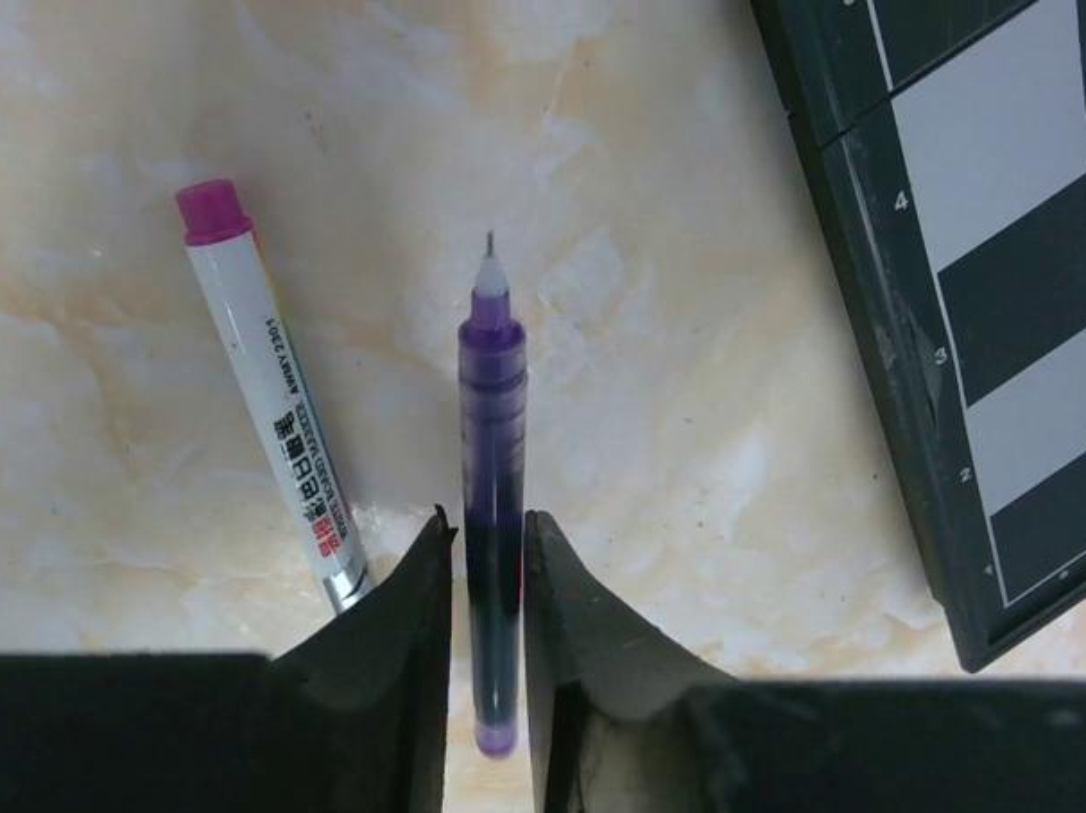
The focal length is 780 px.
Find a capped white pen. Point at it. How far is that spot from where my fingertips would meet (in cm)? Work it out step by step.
Where the fingertips would meet: at (493, 530), depth ≈ 14.9 cm
Capped white pen: at (266, 421), depth ≈ 13.1 cm
Forward = object depth - fingertip depth = 13.1 - 14.9 = -1.8 cm
Right of the fingertips ≈ -3.8 cm
Down from the fingertips ≈ -2.1 cm
Distance = √(forward² + right² + down²) = √((-1.8)² + (-3.8)² + (-2.1)²) = 4.7 cm
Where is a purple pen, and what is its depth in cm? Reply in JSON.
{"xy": [493, 393], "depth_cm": 11.3}
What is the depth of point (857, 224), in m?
0.14
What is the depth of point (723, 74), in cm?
13.7
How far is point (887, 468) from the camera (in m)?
0.19
